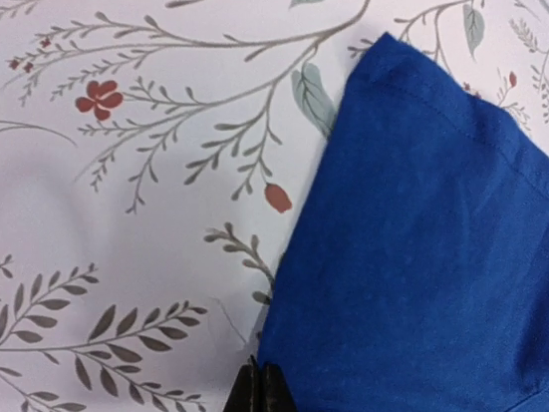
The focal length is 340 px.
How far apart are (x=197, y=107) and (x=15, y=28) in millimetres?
81

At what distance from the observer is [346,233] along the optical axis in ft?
0.352

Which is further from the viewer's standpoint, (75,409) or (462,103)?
(462,103)

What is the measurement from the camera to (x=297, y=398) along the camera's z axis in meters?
0.101

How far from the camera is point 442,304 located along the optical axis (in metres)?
0.113

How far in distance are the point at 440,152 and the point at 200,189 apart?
0.288 feet

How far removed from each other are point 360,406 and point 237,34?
137 mm

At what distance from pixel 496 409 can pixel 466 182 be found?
4.24 inches

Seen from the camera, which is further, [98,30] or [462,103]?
[462,103]

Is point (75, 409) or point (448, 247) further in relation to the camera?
point (448, 247)

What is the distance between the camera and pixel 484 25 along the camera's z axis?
13.1 cm

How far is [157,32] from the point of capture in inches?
3.94

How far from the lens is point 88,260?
9.3 centimetres

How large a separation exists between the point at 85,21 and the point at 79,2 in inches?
0.40

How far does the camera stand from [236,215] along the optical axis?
103mm

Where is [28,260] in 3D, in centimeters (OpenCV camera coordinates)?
(-7.9, 1.8, 8.8)

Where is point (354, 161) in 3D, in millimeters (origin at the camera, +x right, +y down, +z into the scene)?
(26, -15, 110)

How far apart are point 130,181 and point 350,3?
10.5cm

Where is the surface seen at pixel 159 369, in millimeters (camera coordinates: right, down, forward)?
(-36, 52, 95)

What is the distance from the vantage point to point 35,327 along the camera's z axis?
8.7 centimetres

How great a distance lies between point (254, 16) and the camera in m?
0.107
